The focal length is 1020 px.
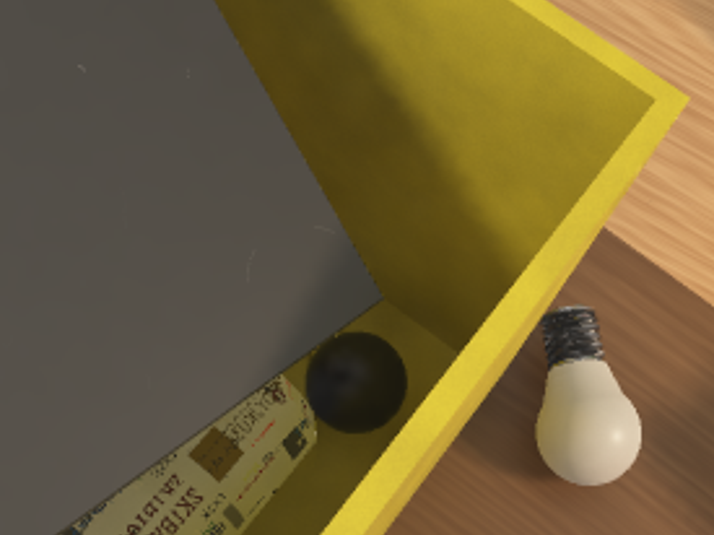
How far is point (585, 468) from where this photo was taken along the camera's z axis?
0.411 meters

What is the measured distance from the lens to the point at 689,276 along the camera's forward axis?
491 mm

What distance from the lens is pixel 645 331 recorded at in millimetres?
476

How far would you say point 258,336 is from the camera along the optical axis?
0.759 ft

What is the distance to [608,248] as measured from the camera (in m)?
0.493

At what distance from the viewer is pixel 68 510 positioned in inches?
7.93

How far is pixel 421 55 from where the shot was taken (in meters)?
0.313

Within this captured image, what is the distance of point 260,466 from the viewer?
1.244 ft

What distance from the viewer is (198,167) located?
0.232m
